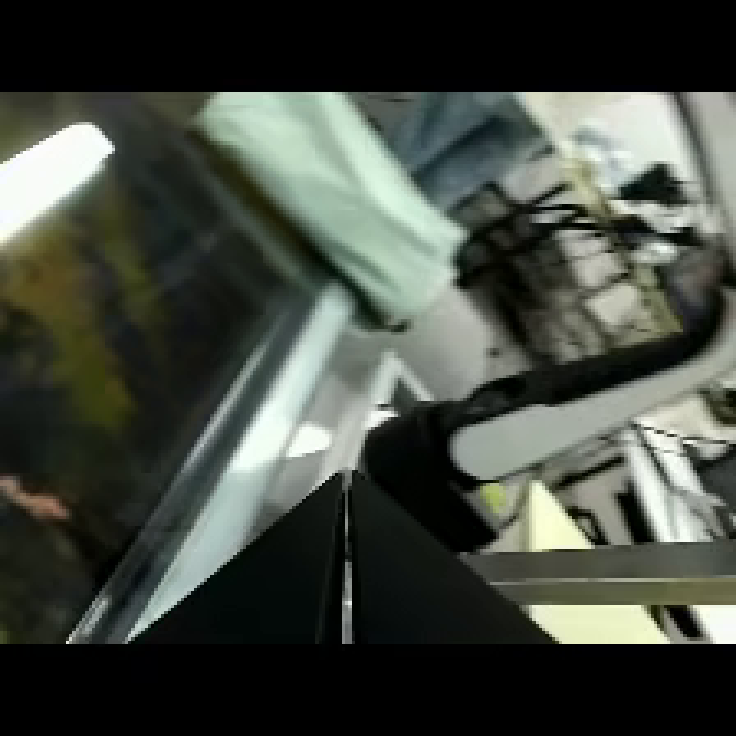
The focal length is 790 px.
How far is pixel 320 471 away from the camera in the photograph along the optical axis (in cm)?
69.1

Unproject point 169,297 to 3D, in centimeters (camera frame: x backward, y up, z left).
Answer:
(-63.8, 6.7, 14.0)

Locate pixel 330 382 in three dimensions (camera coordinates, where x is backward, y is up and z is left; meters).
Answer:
(-0.775, -0.002, 0.013)

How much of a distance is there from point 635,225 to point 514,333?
2.820 feet

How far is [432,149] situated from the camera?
6.908 feet

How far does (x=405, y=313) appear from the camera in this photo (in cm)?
95.8

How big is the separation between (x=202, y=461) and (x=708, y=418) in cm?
153.4

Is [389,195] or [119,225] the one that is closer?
[119,225]

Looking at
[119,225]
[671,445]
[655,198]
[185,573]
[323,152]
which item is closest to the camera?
[185,573]

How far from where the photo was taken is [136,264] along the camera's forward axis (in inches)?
24.52

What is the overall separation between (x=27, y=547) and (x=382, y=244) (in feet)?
1.89

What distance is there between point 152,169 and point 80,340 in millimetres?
227

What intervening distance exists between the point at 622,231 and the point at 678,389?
2272 millimetres

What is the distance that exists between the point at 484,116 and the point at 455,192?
0.24 m

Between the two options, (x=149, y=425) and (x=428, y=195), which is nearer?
(x=149, y=425)

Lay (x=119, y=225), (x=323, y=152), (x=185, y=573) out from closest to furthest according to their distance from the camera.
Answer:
(x=185, y=573) → (x=119, y=225) → (x=323, y=152)

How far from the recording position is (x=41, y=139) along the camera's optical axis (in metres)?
0.60

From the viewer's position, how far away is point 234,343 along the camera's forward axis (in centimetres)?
68.5

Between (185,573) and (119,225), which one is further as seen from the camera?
(119,225)

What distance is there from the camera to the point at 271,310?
0.75m

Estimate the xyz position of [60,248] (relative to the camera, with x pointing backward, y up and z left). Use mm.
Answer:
(-560, 94, 201)

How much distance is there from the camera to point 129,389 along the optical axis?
1.828 ft

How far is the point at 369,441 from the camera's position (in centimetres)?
72.5
